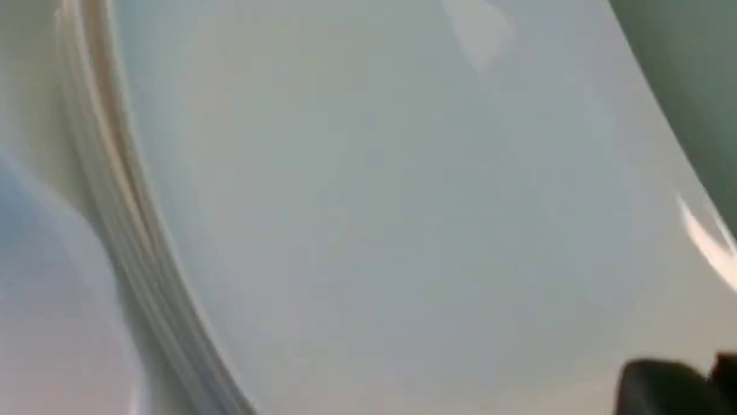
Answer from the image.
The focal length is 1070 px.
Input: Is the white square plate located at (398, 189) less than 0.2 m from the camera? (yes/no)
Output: No
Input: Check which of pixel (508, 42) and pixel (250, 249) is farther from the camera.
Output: Pixel (508, 42)
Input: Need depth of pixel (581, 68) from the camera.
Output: 0.443 m
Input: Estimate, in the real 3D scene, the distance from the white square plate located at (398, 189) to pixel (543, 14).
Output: 0.116 m
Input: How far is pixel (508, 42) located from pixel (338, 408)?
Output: 0.182 m
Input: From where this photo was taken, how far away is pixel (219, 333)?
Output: 0.311 m
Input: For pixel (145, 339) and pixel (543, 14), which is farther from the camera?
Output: Pixel (543, 14)
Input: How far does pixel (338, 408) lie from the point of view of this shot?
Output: 0.321 m
